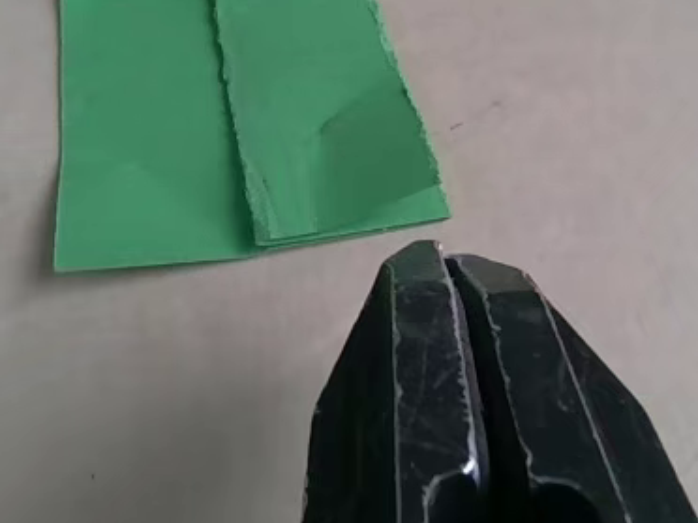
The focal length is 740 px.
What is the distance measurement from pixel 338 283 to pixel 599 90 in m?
0.072

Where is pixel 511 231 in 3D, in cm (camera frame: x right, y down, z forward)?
(3.0, -0.6, 13.5)

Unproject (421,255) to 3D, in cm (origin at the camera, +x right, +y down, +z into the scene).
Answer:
(0.9, -0.1, 9.2)

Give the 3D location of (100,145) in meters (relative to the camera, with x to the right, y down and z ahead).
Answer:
(-0.049, -0.023, 0.145)

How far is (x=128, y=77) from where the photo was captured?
15.5 cm

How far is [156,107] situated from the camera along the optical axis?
0.491ft

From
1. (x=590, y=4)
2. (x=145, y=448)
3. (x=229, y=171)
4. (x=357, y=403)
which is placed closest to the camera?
(x=357, y=403)

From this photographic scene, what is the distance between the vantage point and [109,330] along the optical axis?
12.6 centimetres

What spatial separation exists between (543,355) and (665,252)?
0.073 metres

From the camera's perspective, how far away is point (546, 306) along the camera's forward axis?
7.7cm

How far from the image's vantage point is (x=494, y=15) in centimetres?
16.5

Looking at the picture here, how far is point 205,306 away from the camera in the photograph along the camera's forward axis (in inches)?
5.07

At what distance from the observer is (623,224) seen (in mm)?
135

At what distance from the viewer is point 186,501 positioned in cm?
11.1

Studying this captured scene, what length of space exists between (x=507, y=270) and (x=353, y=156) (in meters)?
0.062

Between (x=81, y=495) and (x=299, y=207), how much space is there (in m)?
0.058

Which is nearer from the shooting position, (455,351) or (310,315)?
(455,351)

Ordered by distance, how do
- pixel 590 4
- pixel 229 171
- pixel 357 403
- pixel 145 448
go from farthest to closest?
pixel 590 4, pixel 229 171, pixel 145 448, pixel 357 403

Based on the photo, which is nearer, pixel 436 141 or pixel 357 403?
pixel 357 403

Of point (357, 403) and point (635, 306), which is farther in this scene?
point (635, 306)

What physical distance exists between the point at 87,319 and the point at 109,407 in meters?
0.017

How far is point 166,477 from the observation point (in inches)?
4.45

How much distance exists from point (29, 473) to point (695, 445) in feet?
0.330
